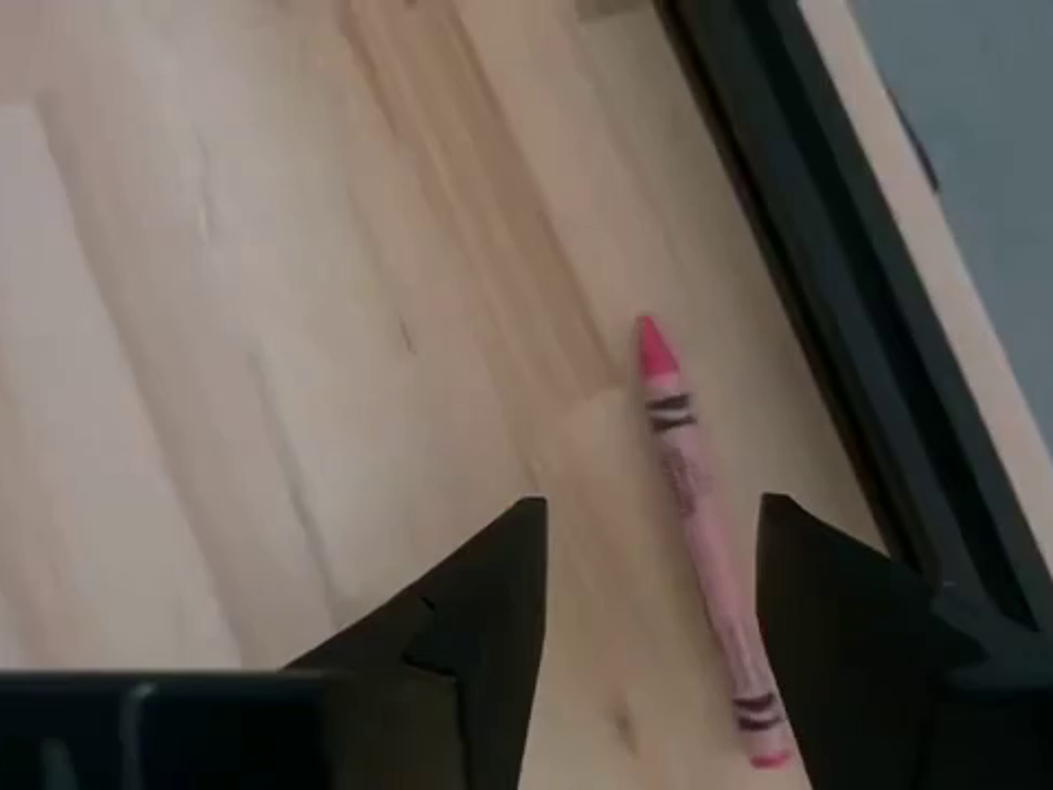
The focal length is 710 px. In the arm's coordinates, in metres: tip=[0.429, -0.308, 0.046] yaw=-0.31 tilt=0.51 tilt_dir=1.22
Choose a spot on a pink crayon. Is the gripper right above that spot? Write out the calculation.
Pink crayon: pixel (696, 527)
Going straight down, the gripper lands at: (630, 518)
Error right in the image ≈ 0.013 m
Error up in the image ≈ -0.002 m
Image right, in the arm's axes = (cos(yaw), sin(yaw)) = (cos(-0.31), sin(-0.31)) = (0.952, -0.305)
Image up, in the arm's axes = (-sin(yaw), cos(yaw)) = (0.305, 0.952)
Move = error right · image right + error up · image up = 0.013 · (0.952, -0.305) + (-0.002) · (0.305, 0.952) = (0.012, -0.006) m
Goal = tip + move = (0.429, -0.308) + (0.012, -0.006) = (0.441, -0.314) m
Distance to move = √(0.012² + (-0.006)²) = 0.013 m
Lined up (within 0.02 m)? 0.013 < 0.02, so yes
